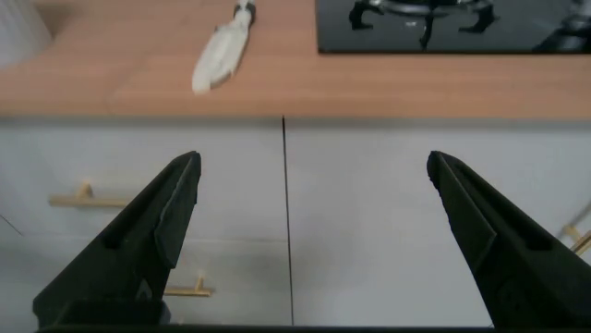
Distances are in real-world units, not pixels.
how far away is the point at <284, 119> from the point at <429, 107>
approx 14 centimetres
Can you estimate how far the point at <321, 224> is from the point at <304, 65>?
I'd say 24 centimetres.
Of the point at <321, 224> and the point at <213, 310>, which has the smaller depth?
The point at <321, 224> sits closer.
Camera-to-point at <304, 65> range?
About 31 centimetres from the camera.
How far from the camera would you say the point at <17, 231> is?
Roughly 48 centimetres from the viewpoint.
